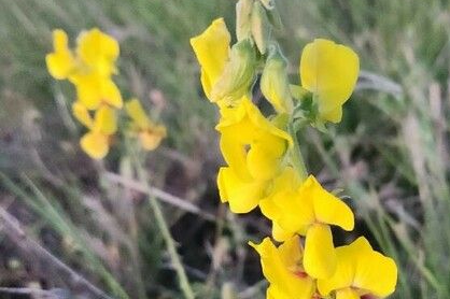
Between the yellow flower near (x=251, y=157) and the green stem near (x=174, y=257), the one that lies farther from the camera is the green stem.
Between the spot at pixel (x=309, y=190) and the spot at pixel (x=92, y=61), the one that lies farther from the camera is the spot at pixel (x=92, y=61).
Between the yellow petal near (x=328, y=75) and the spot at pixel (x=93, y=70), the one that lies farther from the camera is the spot at pixel (x=93, y=70).
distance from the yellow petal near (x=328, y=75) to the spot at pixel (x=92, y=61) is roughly 11 in
